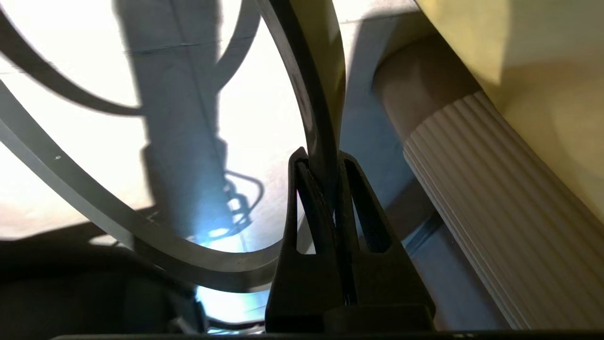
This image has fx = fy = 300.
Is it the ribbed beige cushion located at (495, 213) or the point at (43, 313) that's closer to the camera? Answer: The ribbed beige cushion located at (495, 213).
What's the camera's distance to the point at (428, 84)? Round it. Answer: 32 cm.
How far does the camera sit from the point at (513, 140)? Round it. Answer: 26 cm.
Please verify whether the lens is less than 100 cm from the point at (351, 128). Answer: Yep.
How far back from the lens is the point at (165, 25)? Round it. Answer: 26 cm.
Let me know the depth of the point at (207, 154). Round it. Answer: 41 cm.
